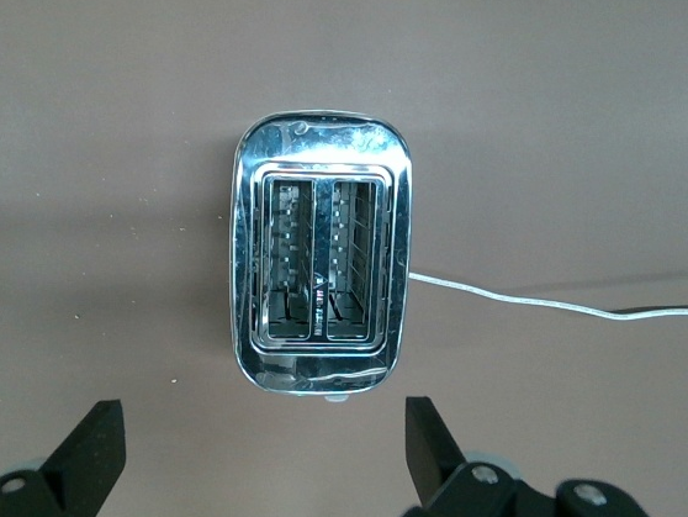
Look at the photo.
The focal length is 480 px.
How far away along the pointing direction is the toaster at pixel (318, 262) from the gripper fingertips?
25.3 cm

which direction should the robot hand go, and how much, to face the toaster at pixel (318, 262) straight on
right 3.3 cm, then up 0.5 cm

